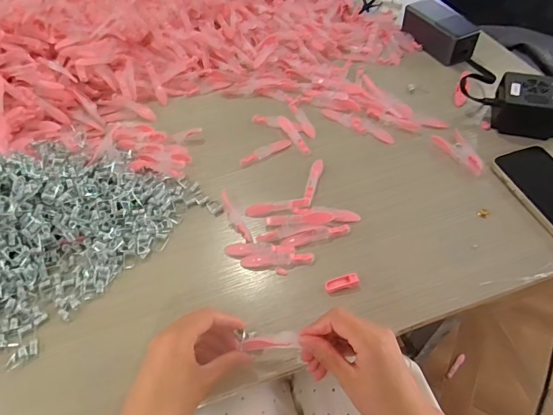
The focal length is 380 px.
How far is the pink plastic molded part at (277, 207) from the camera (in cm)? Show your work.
Edges: (244, 212), (310, 203)
Actual size ≈ 8.0 cm
Size in pixels = sqrt((310 - 244)^2 + (212 - 203)^2) = 67 px
Distance = focal length * actual size / size in pixels = 380 * 8.0 / 67 = 45.4 cm
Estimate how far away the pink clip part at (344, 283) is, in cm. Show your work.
Edges: (324, 288), (359, 278)
Actual size ≈ 3.7 cm
Size in pixels = sqrt((359 - 324)^2 + (288 - 278)^2) = 36 px
Distance = focal length * actual size / size in pixels = 380 * 3.7 / 36 = 39.1 cm
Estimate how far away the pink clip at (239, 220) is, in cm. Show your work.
Edges: (221, 193), (253, 242)
Actual size ≈ 7.0 cm
Size in pixels = sqrt((253 - 221)^2 + (242 - 193)^2) = 59 px
Distance = focal length * actual size / size in pixels = 380 * 7.0 / 59 = 45.1 cm
